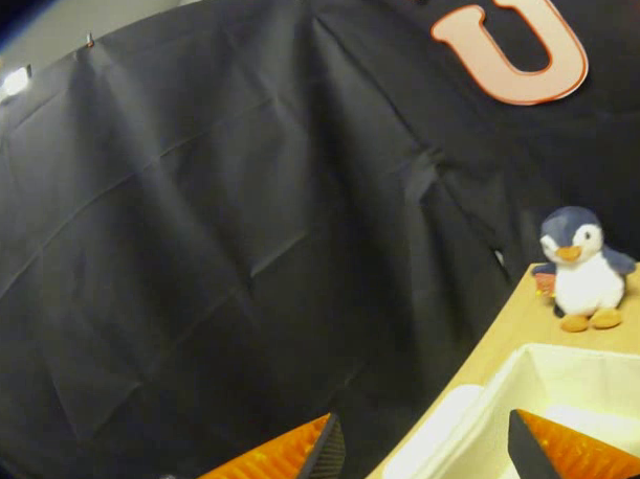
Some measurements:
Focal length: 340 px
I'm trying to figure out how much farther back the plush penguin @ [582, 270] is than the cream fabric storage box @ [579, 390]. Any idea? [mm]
137

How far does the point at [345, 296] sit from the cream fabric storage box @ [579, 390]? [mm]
628

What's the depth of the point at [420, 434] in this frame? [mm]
438

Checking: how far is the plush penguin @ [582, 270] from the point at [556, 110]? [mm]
395

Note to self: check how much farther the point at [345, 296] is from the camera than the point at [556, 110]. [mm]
326

